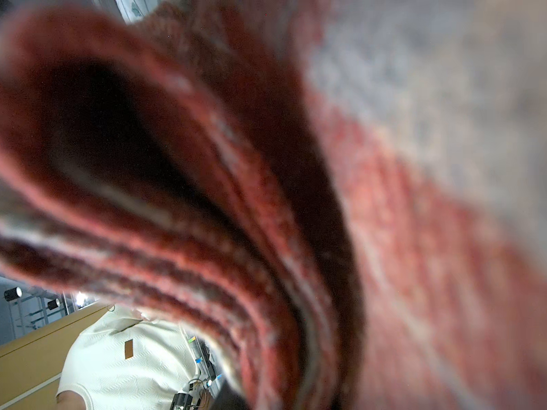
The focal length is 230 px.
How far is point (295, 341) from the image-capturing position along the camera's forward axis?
61mm

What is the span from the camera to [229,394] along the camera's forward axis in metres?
0.06

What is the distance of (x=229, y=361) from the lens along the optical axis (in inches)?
2.48

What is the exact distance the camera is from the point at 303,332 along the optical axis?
62 millimetres

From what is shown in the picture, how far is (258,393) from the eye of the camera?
0.06 meters
